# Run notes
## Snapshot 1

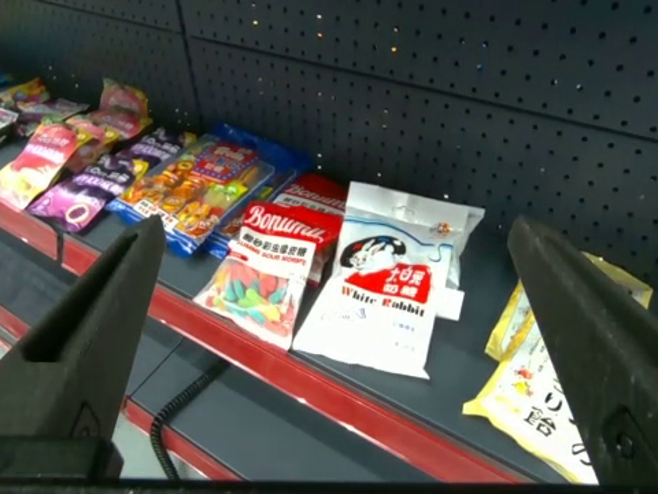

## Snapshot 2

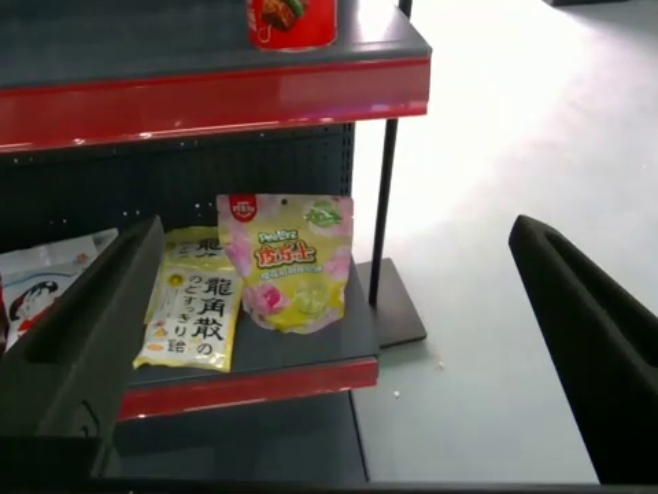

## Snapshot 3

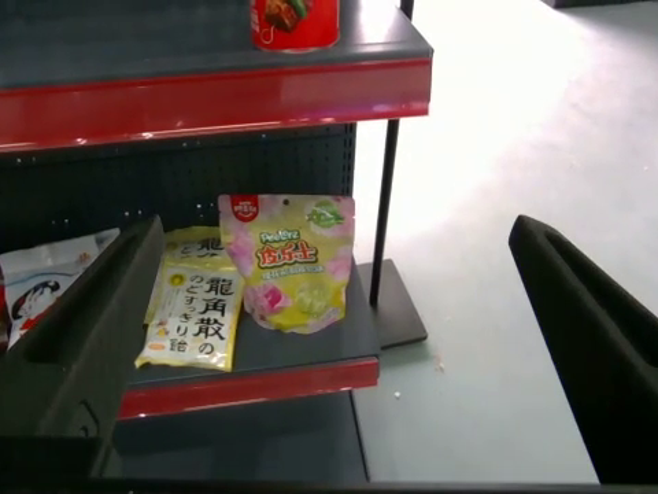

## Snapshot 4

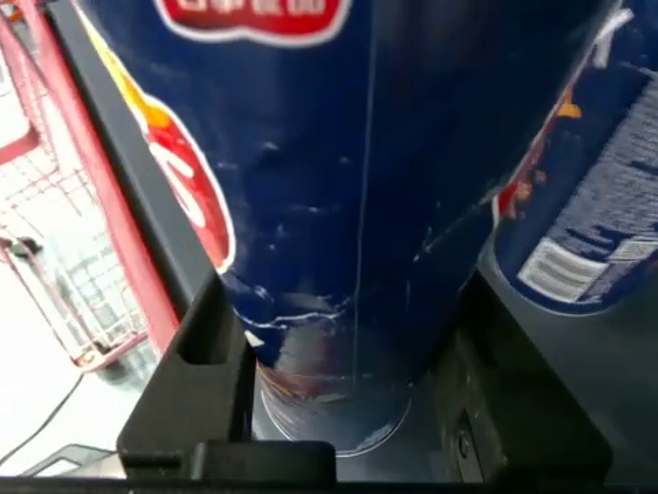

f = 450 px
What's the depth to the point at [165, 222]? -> 255 millimeters, roughly.
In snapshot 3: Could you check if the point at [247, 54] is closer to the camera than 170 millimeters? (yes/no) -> no
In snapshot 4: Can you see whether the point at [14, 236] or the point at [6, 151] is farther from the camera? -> My answer is the point at [14, 236].
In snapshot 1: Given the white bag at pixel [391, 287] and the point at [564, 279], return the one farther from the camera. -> The white bag at pixel [391, 287] is deeper.
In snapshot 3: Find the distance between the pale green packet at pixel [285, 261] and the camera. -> The camera is 587 millimeters from the pale green packet at pixel [285, 261].
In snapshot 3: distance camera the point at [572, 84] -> Roughly 2177 millimeters from the viewpoint.
